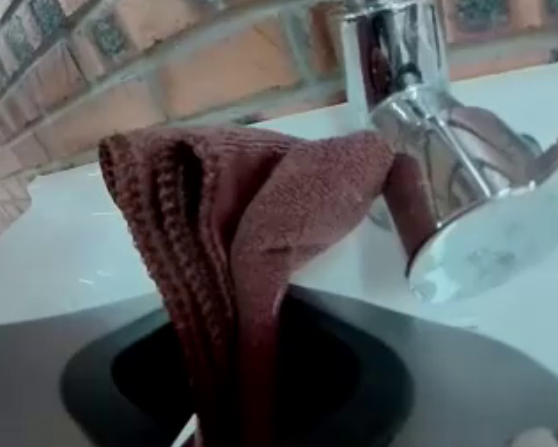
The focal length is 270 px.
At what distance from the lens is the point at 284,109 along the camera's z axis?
0.597 feet

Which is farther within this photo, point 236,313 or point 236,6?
point 236,6

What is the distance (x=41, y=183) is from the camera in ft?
1.083

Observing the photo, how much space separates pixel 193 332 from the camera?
0.276 ft

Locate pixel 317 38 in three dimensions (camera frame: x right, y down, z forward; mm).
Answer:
(27, -114, 141)

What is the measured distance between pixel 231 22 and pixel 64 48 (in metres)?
0.180

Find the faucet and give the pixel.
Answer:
(394,84)

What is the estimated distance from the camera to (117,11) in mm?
141

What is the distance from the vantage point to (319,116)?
17.7 centimetres

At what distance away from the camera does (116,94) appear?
201mm

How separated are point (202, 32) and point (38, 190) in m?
0.385

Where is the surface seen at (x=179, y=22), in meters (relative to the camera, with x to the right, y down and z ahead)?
(-0.069, -0.139, 0.144)

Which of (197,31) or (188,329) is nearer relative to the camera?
(188,329)

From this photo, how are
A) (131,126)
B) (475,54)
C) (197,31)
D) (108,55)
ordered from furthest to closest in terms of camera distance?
(131,126) → (108,55) → (197,31) → (475,54)

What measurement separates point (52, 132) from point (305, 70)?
327mm

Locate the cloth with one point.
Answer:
(236, 219)

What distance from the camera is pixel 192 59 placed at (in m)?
0.165

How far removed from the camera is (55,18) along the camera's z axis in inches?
5.76

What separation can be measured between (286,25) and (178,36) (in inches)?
3.21
